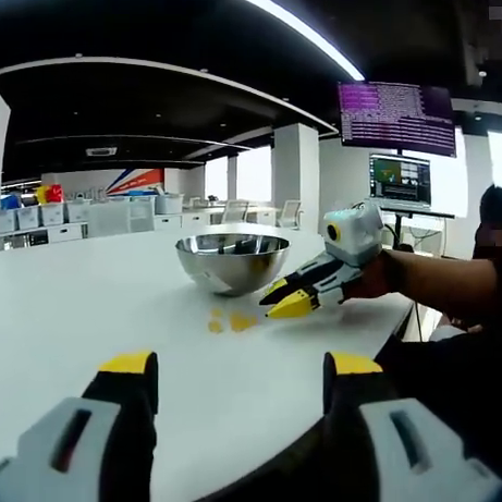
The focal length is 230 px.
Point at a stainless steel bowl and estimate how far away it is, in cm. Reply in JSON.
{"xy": [232, 265], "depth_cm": 32.1}
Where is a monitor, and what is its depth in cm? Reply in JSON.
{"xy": [400, 115], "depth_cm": 77.1}
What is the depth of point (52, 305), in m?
0.297
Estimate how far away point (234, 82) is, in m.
2.756
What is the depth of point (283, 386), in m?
0.185
